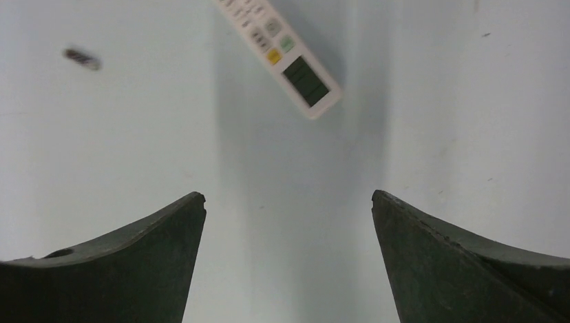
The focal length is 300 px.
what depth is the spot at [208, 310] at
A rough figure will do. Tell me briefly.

Approximately 32 centimetres.

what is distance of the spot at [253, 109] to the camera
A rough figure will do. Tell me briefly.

Close to 27 centimetres.

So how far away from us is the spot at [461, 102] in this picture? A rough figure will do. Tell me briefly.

Somewhere near 22 centimetres.

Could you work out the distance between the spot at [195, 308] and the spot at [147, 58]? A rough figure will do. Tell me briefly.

27 centimetres or so.

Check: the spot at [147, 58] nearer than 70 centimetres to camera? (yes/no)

Yes

